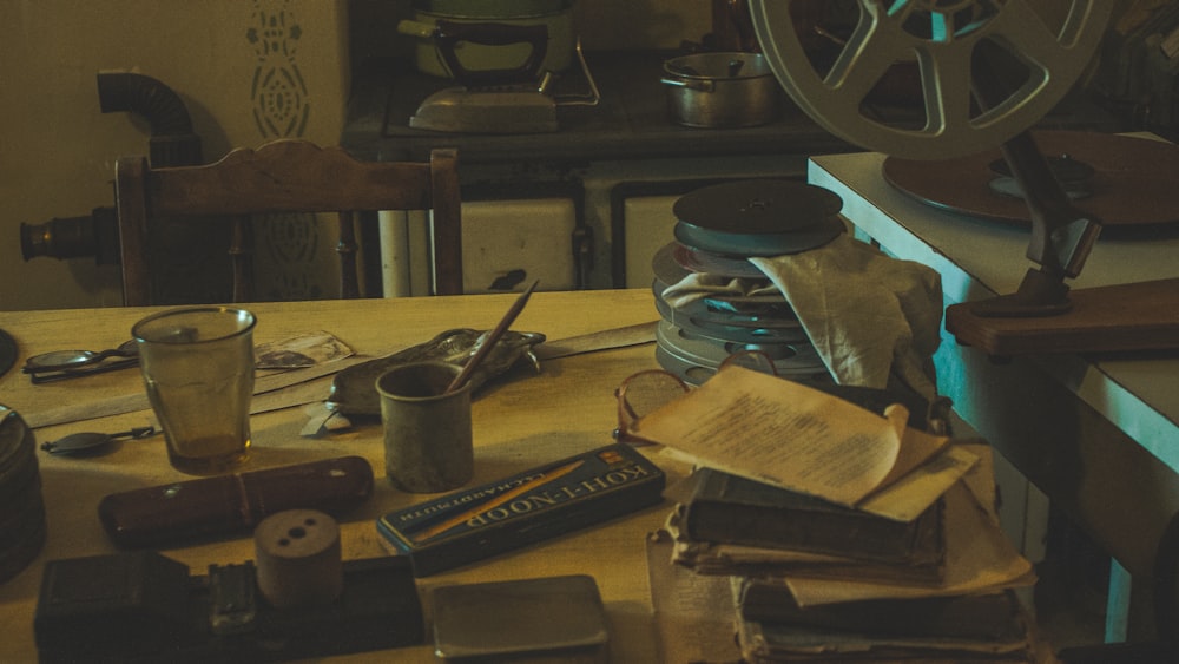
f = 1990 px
Operator: How much distance lies between the koh-i-noor pencil box at (522, 510) and the white cloth at (865, 313), point to point, in centimetres? Round it. Leave out the unit.
Robot: 35
Operator: If I'm looking through this camera, how far away is the clothes iron, in centimetres? Round it. Leave out the unit.
Robot: 259
Operator: Compute the depth of the worn book cover at (888, 612) in camera coordinates. (in centimetres) Round it. Leave out the unit.
Robot: 128
Operator: In terms of distance from the camera, does the koh-i-noor pencil box exceed the spot at pixel (597, 25)? Yes or no?
Robot: No
Operator: How much is the distance from the worn book cover at (888, 612) to the clothes iron at (501, 106), in centimetres? Round it. Leave out the unit.
Robot: 143
Operator: Find the depth of the spot at pixel (955, 39). (in centimetres) Round it. Leave out the unit.
Robot: 149
